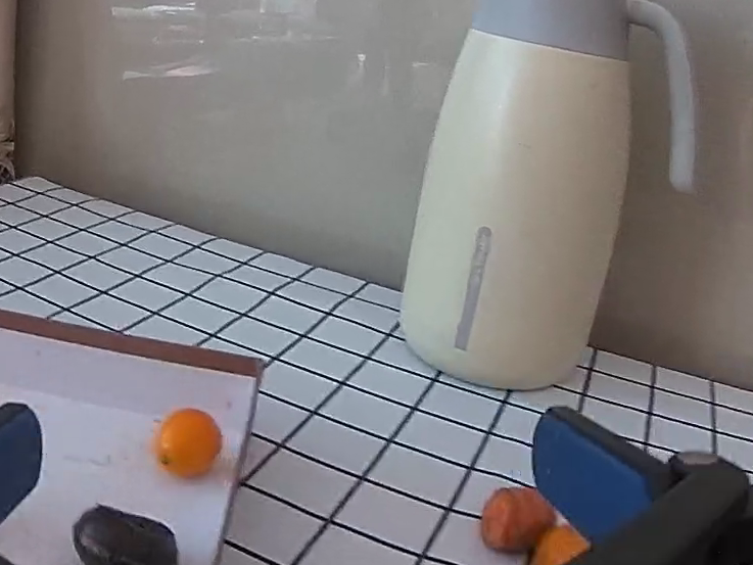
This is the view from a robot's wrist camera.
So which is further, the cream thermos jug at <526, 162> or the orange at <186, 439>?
the cream thermos jug

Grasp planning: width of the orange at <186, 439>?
~3.1 centimetres

